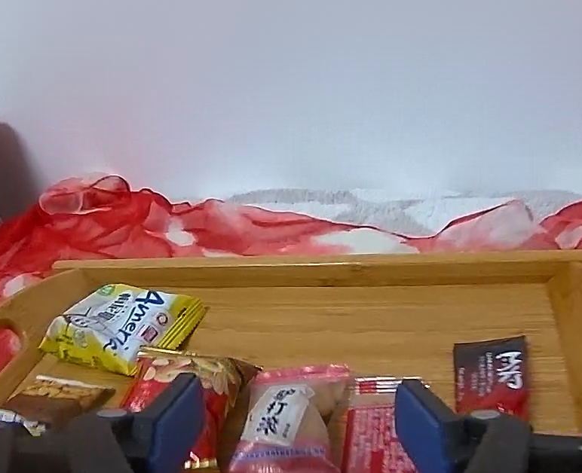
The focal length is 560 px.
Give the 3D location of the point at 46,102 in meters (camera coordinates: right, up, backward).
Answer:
(-0.295, 0.162, -0.621)

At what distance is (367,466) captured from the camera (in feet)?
0.681

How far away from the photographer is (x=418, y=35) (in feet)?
1.620

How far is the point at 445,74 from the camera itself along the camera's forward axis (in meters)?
0.505

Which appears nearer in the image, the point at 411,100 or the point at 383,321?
the point at 383,321

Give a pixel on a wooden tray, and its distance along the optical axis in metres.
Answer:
(572, 291), 0.278 metres

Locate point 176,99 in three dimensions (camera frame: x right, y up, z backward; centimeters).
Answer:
(-12.3, 14.8, -58.3)

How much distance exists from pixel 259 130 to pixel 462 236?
275mm

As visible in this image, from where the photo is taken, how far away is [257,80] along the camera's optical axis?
1.812 feet

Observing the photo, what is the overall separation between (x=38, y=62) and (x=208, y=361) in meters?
0.510

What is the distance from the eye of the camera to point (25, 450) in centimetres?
8.0

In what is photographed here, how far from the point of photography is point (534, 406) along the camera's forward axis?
0.227 m

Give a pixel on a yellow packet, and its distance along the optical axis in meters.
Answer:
(120, 332), 0.306 meters

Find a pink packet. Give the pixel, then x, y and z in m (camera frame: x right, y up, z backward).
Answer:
(286, 434), at (-0.002, -0.077, -0.211)

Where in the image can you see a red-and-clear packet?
[380,449]

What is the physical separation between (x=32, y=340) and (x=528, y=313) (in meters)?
0.297

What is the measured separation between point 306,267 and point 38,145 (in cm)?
46.7

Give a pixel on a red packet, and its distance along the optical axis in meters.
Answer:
[225, 381], 0.241 meters

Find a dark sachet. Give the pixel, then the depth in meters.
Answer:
(489,373), 0.235 meters

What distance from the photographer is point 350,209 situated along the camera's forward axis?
0.486 metres

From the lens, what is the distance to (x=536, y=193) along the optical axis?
51.2 cm

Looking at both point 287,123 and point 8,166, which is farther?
point 8,166
